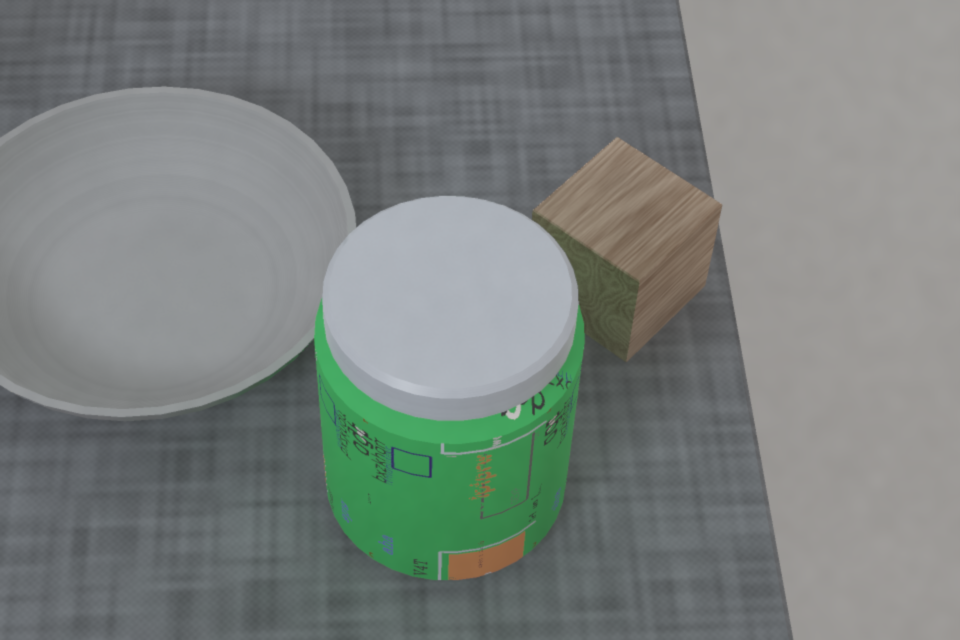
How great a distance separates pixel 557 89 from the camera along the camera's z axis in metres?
0.693

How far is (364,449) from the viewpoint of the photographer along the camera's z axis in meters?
0.506

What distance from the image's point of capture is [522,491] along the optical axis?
1.715 ft

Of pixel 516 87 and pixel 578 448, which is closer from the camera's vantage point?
pixel 578 448

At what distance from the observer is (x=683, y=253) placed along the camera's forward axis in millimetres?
595

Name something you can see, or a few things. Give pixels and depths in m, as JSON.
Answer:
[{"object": "bowl", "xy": [160, 251], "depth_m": 0.632}, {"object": "block", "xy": [631, 243], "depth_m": 0.586}]

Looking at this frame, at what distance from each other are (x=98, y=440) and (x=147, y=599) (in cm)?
6.4

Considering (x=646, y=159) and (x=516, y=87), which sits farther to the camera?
(x=516, y=87)

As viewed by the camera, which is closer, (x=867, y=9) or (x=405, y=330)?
(x=405, y=330)

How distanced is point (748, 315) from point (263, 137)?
0.846 metres

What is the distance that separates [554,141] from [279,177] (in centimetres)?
11.1

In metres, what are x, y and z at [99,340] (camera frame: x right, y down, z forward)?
(-0.133, 0.007, 0.607)

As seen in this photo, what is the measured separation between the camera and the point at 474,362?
0.481 meters

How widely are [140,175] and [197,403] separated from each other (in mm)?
125

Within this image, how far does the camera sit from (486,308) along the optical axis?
492 mm

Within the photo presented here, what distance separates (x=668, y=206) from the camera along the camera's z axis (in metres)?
0.596

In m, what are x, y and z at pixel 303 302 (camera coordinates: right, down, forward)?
(-0.062, -0.006, 0.608)

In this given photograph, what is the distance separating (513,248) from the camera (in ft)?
1.660
